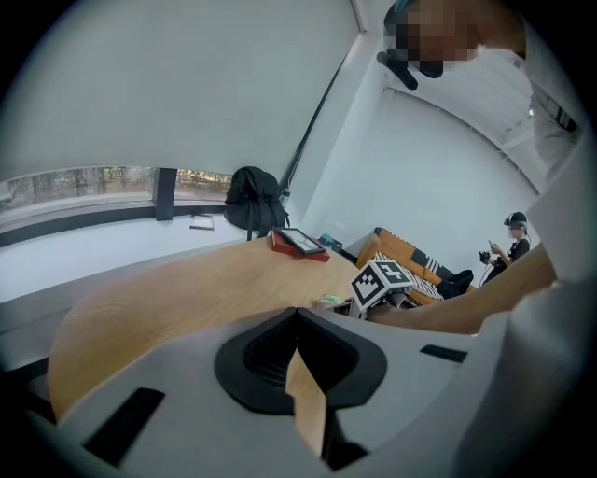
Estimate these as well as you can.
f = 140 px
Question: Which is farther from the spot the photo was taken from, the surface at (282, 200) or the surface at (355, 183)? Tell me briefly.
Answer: That would be the surface at (355, 183).

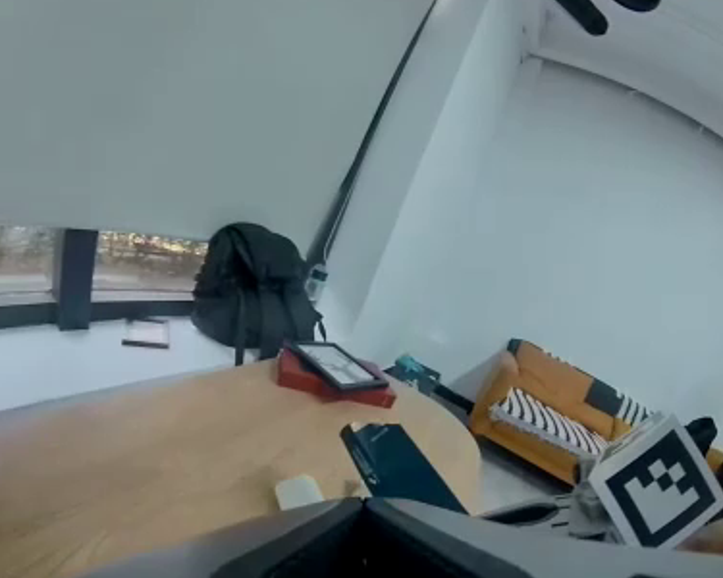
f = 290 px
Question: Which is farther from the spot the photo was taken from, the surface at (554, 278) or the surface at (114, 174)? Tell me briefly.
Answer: That would be the surface at (554, 278).

